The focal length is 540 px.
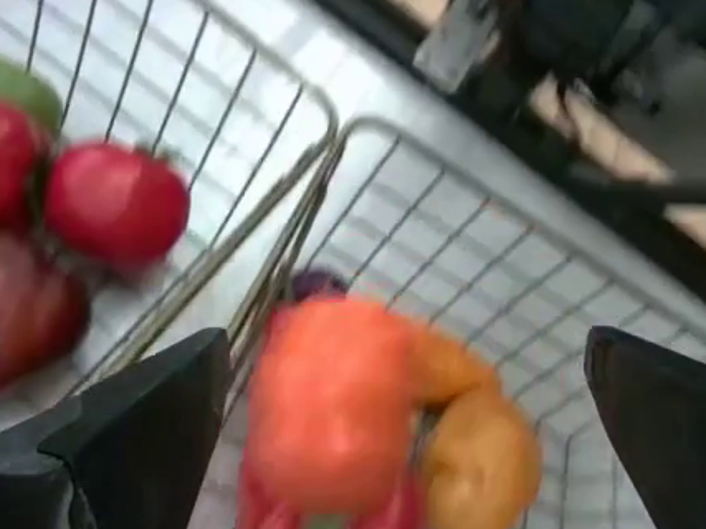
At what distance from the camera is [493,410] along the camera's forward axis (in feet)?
0.99

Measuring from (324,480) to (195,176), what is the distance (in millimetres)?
231

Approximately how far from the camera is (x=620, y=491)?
0.39m

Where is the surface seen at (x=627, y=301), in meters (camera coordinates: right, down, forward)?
(0.263, 0.036, 0.507)

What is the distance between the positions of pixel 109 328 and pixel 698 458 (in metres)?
0.28

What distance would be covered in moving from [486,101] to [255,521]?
1.365 ft

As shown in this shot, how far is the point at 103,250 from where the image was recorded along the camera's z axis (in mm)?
254

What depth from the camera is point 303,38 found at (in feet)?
1.55

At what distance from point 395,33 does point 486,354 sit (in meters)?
0.33

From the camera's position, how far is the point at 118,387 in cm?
7.9

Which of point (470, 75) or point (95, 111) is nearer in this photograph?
point (95, 111)

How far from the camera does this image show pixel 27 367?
0.21 m

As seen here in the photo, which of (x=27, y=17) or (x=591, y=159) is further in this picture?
(x=591, y=159)

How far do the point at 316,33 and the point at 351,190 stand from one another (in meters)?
0.17

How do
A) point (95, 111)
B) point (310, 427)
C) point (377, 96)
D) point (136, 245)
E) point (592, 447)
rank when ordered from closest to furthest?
point (310, 427), point (136, 245), point (95, 111), point (592, 447), point (377, 96)

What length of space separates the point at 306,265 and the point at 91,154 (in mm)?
148

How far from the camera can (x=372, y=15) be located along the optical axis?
20.49 inches

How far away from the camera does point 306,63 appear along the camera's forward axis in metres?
0.46

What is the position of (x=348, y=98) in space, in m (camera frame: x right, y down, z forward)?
(-0.004, -0.144, 0.463)

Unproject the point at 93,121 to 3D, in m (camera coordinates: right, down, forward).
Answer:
(-0.165, -0.091, 0.341)

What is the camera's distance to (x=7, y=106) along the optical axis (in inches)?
9.93

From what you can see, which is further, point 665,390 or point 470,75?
point 470,75

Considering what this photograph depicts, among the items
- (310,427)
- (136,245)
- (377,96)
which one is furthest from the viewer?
(377,96)
